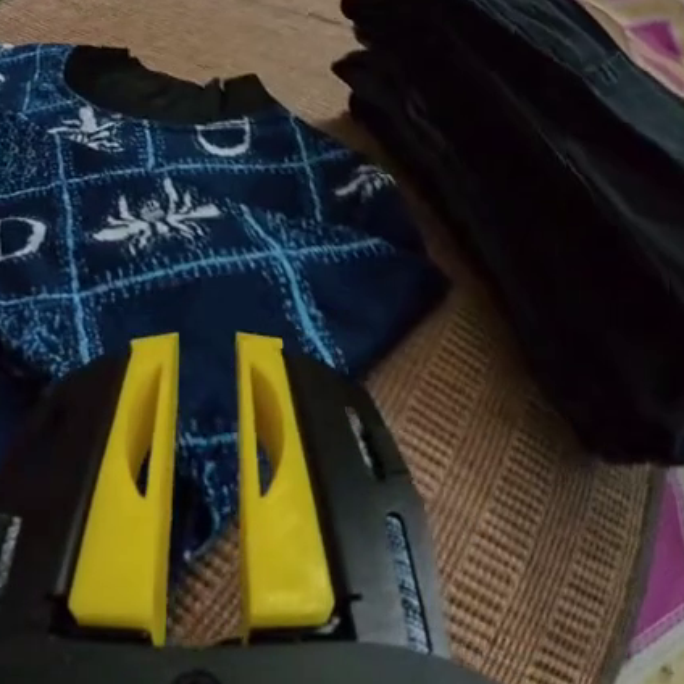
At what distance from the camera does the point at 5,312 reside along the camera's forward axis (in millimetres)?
188

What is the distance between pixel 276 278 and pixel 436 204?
0.137m

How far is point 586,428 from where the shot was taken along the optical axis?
0.248 meters

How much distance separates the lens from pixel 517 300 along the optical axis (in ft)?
0.891

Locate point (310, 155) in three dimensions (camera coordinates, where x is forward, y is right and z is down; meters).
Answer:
(0.292, -0.016, -0.123)

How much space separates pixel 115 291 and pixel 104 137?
141 millimetres

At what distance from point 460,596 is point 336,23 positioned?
553mm

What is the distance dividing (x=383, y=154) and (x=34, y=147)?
254 mm

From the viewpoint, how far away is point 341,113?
344 millimetres

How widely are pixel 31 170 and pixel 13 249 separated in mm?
73

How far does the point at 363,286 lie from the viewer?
25.2cm

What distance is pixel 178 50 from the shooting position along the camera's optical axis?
0.359m

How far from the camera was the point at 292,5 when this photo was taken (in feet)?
1.564

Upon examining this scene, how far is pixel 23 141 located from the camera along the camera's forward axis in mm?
253

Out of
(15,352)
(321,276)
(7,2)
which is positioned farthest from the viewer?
(7,2)

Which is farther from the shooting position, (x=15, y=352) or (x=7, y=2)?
(x=7, y=2)

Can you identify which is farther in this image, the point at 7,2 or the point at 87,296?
the point at 7,2

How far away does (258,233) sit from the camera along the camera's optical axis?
252 millimetres

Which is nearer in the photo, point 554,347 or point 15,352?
point 15,352

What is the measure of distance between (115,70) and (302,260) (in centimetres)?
26.4

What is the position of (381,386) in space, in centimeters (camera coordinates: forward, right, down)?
(22.6, 2.0, 2.1)

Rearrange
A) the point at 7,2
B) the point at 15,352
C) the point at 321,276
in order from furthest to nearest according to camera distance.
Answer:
1. the point at 7,2
2. the point at 321,276
3. the point at 15,352

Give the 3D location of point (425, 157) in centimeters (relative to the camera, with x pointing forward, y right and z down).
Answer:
(31.5, 6.4, -12.9)
